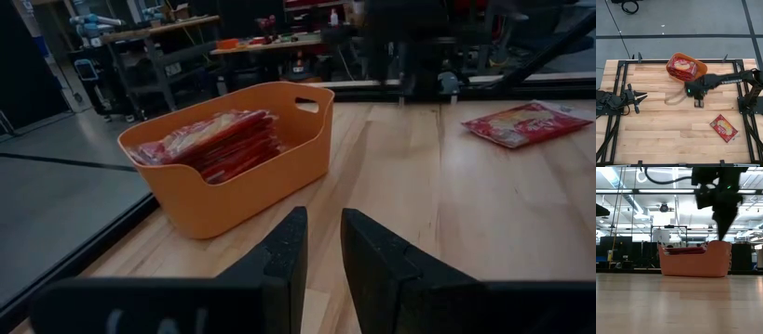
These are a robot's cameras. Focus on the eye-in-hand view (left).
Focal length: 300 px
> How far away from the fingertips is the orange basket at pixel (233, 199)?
0.267m
